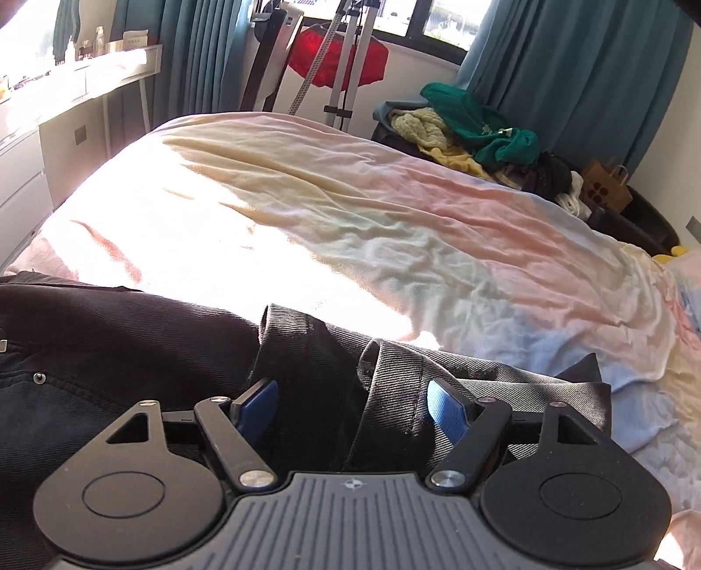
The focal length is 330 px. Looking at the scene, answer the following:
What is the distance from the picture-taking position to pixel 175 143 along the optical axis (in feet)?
1.190

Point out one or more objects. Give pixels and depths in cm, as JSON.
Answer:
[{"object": "bed", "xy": [372, 228], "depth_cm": 35.6}]

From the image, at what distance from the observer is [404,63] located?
126.3 centimetres

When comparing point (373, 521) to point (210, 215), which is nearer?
point (373, 521)

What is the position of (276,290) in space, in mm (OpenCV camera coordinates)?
(-66, -12, 259)

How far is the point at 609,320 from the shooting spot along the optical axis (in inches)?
15.25

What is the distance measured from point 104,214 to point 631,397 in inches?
24.72

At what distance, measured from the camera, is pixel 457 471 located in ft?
0.207

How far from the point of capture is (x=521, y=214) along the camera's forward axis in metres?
0.485

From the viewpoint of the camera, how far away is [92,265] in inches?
8.06

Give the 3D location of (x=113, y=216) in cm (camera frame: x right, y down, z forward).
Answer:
(-24.3, -8.9, 25.0)

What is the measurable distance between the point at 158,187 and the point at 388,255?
0.267 m

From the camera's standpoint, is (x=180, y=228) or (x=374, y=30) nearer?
(x=180, y=228)

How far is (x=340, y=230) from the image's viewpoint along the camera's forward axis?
1.116 ft

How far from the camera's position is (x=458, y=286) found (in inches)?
12.99

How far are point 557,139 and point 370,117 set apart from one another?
39.75 inches

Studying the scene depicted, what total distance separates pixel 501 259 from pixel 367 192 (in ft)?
0.638

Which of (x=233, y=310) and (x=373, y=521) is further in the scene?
(x=233, y=310)
